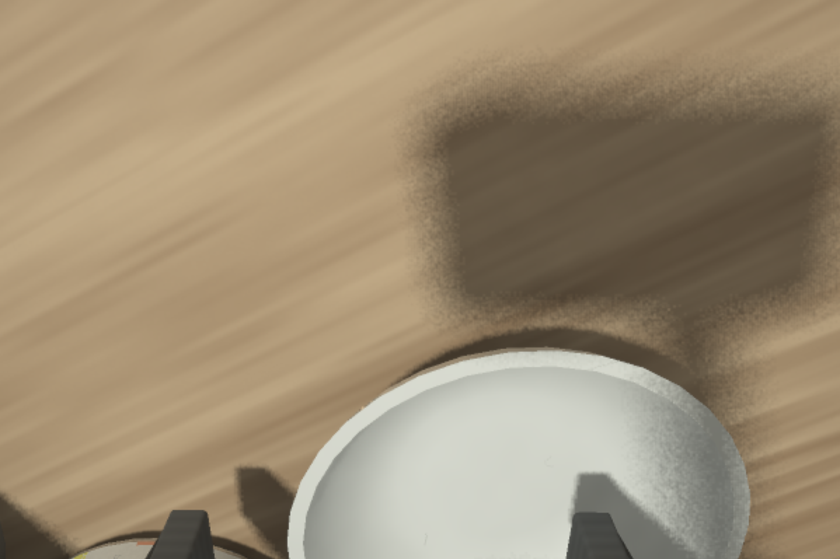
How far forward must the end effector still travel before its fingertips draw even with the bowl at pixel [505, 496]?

~1.9 cm.

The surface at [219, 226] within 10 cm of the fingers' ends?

Yes.

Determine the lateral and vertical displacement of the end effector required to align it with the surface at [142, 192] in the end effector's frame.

4.5 cm left, 6.3 cm up.

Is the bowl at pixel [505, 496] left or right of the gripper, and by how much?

2.6 cm right.

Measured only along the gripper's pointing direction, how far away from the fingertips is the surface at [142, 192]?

~2.1 cm.

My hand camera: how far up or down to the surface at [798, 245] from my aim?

5.2 cm up.

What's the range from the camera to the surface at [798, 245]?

~12.1 cm.

